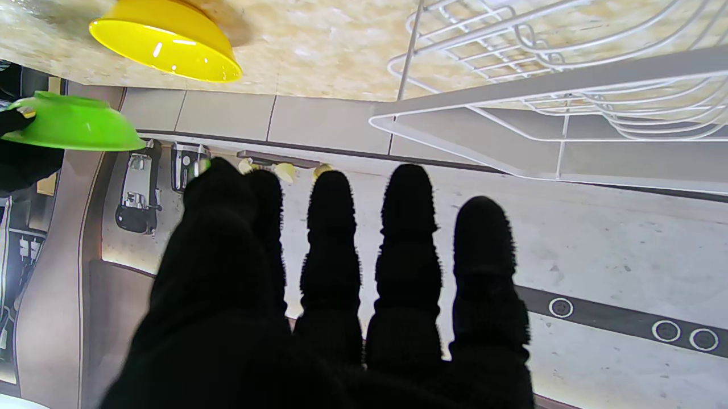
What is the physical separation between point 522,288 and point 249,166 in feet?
1.757

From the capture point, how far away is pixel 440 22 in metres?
0.267

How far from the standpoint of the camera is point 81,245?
749 mm

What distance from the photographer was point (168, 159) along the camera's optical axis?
0.669 metres

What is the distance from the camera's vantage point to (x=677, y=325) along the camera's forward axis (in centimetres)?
43.4

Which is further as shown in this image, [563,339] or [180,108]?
[180,108]

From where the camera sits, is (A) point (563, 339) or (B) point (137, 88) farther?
(B) point (137, 88)

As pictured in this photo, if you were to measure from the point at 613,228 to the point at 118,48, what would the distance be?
0.688 metres

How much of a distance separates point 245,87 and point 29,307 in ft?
2.833

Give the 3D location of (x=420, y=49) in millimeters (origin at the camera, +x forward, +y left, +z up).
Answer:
(318, -76, 167)

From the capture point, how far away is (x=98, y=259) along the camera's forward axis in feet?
2.438

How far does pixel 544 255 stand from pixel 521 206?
8.3 centimetres

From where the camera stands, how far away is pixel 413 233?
105 millimetres

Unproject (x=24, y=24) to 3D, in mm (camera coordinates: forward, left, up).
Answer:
(426, 456, 266)

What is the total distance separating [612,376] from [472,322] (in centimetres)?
55.6

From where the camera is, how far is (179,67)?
0.378 metres

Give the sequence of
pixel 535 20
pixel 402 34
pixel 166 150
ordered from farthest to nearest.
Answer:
pixel 166 150, pixel 402 34, pixel 535 20

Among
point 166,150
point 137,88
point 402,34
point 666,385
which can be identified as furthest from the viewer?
point 137,88

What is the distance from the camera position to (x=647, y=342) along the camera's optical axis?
0.445 metres

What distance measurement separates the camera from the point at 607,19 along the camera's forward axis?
0.748 feet

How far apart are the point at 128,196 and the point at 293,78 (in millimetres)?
497

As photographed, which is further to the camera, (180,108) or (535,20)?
(180,108)

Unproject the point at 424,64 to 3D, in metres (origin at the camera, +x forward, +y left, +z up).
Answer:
(0.357, -0.090, 0.170)
